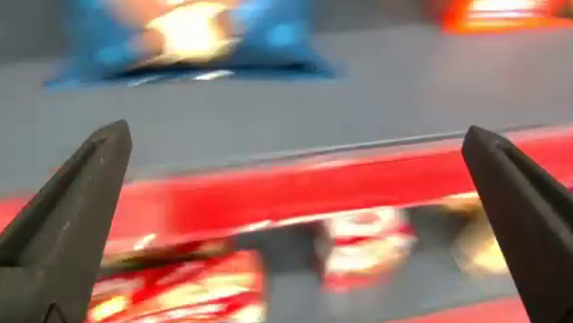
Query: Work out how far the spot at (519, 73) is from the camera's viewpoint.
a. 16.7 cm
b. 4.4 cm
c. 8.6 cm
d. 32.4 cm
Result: d. 32.4 cm
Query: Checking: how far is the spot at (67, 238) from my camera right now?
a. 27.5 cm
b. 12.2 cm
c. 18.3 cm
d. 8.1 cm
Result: d. 8.1 cm
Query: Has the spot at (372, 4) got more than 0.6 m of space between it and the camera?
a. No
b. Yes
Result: a. No
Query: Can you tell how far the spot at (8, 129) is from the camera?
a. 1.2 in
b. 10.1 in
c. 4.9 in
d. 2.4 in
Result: b. 10.1 in
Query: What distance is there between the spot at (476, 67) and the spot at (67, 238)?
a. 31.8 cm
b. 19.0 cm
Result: a. 31.8 cm
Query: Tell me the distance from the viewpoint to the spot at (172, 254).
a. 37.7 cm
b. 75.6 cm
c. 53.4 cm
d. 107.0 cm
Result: c. 53.4 cm
